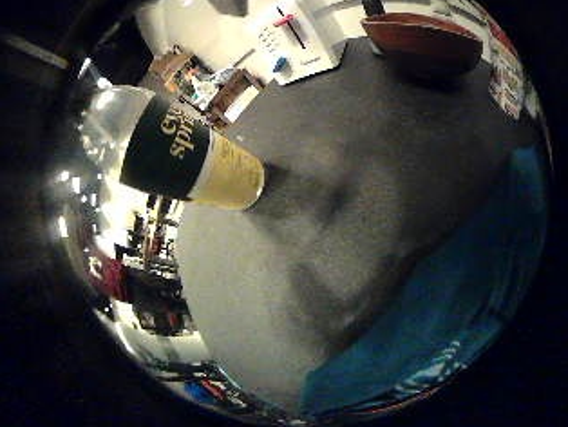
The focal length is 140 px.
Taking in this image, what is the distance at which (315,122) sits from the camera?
0.154m

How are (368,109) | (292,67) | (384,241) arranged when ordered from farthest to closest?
(292,67) → (368,109) → (384,241)

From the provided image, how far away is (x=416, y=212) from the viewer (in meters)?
0.073

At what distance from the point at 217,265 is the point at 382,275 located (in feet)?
0.681

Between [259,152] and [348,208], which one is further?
[259,152]

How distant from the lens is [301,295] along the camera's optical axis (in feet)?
0.386

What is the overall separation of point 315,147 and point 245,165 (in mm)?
86

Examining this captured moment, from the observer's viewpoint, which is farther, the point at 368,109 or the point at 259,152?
the point at 259,152

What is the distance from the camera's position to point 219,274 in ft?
0.624

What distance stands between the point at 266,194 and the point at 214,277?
15.5 centimetres

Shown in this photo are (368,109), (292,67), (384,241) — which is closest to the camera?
(384,241)

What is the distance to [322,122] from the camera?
14.7cm

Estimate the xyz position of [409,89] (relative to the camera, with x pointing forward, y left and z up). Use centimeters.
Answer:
(7.3, -15.9, 14.9)

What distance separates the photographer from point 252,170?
15.4 cm

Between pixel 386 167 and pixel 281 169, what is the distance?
0.123 metres

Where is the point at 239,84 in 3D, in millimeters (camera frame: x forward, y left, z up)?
(675, 374, 895)

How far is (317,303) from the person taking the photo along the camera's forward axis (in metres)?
0.108

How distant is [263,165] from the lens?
0.193 meters

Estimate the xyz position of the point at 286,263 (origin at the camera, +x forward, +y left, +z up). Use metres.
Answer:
(0.134, -0.002, -0.049)

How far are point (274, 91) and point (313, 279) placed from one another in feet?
1.377

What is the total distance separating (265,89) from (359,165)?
0.427 metres

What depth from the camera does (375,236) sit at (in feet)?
0.302

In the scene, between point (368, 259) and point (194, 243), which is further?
point (194, 243)
